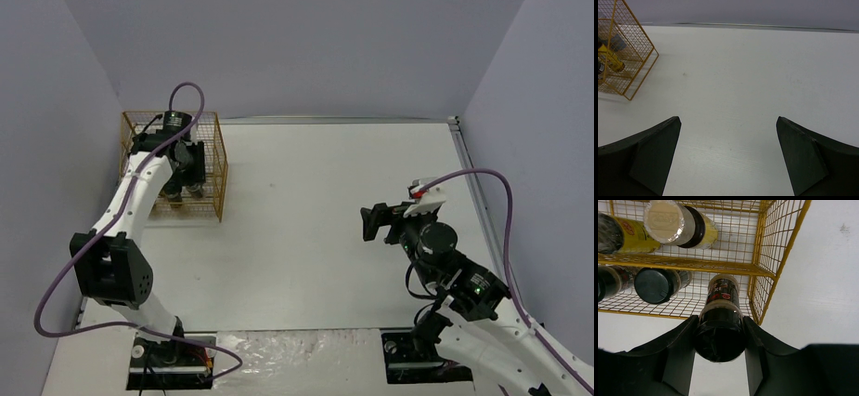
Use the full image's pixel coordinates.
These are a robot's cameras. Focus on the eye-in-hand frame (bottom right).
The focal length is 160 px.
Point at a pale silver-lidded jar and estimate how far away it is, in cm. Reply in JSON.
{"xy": [669, 216], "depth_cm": 10.4}
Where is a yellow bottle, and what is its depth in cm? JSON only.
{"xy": [634, 239], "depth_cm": 17.5}
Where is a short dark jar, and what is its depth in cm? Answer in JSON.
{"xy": [720, 302], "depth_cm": 13.0}
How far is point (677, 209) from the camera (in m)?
0.103
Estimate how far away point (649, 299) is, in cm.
17.0
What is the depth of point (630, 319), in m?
0.339
